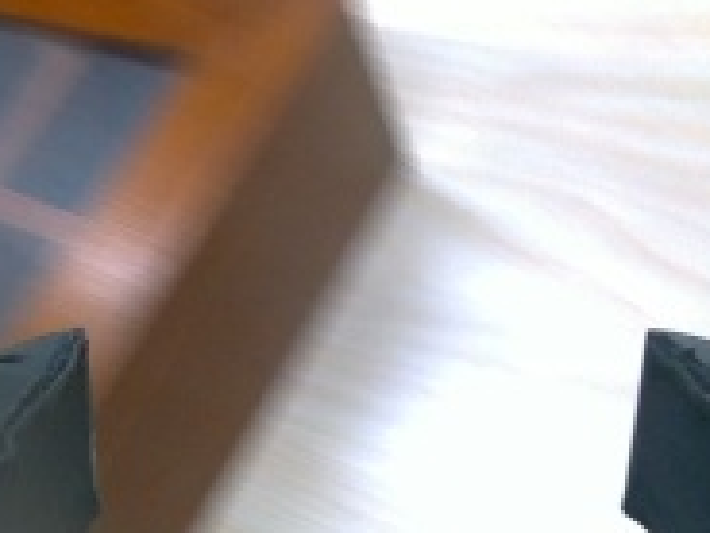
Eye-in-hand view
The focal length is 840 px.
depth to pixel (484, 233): 8.0 in.
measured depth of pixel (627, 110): 8.3 in.
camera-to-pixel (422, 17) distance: 9.6 in.
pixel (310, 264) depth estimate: 7.7 in.
